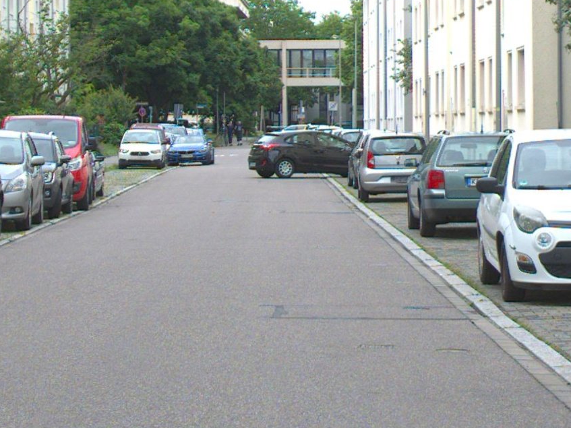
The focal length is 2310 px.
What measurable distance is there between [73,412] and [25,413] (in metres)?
0.27

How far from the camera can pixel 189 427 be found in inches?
452

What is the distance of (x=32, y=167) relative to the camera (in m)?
37.1

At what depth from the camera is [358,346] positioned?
15.8 meters

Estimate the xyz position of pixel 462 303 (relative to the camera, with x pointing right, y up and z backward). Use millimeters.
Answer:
(1527, -771, -19970)

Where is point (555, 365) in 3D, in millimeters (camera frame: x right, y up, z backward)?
(1740, -972, -14907)

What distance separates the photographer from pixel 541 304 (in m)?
19.4

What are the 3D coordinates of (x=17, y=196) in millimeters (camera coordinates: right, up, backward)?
(-3929, 256, -33861)

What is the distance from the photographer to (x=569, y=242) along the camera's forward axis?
63.8ft

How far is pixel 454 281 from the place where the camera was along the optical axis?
900 inches

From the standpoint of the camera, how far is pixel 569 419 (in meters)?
11.9

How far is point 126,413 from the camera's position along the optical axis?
12031mm

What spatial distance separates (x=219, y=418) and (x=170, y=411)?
1.25 ft

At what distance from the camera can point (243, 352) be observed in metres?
15.3
